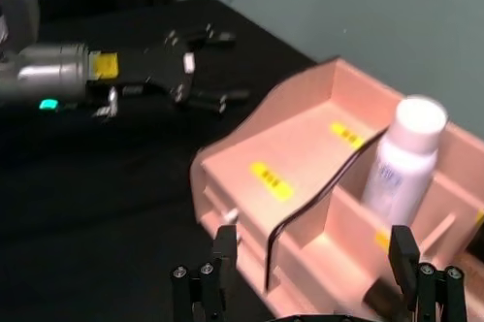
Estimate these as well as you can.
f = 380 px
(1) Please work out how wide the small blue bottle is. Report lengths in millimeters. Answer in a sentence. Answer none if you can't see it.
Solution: none
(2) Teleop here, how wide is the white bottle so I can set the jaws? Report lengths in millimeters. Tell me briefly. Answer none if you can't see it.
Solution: Something like 41 millimetres.
